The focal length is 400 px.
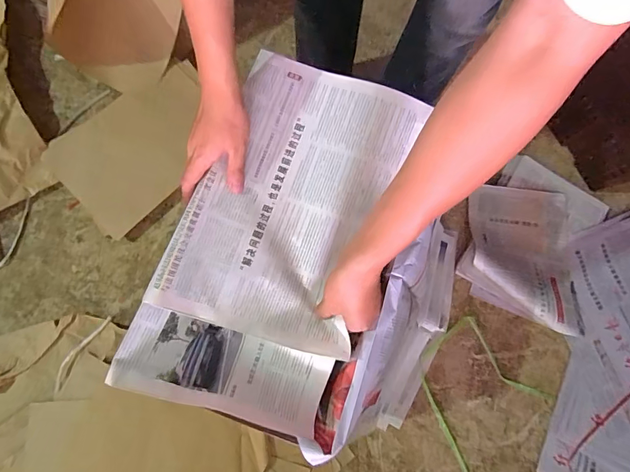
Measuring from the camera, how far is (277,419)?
0.521 m

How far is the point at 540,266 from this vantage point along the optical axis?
1059 millimetres

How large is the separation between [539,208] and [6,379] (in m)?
1.409

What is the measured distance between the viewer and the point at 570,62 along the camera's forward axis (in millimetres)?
300

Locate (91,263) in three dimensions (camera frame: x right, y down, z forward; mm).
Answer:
(-577, 72, 1045)

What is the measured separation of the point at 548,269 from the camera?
3.477 feet

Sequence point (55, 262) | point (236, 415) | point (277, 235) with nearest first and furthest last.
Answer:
point (236, 415), point (277, 235), point (55, 262)

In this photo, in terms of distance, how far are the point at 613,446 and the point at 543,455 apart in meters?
0.170

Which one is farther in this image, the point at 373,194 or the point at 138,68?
the point at 138,68

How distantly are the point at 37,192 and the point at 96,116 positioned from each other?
0.257 metres

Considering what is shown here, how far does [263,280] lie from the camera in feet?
1.807

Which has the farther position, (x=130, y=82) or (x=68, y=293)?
(x=130, y=82)

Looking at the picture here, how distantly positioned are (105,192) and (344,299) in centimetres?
86.1

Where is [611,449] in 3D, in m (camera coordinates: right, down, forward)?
(0.727, 0.524, 0.991)

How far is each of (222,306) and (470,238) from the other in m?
0.783

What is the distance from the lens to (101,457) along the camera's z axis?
2.913 feet

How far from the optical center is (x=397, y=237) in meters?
0.421

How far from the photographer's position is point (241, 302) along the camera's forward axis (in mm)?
544

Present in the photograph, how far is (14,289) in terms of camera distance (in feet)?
3.294

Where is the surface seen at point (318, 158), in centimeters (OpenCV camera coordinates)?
(0.5, -11.1, 57.8)

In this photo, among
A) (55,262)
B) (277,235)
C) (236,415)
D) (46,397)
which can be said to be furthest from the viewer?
(55,262)

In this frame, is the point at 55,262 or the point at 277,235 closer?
the point at 277,235

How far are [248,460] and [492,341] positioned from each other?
66.9cm
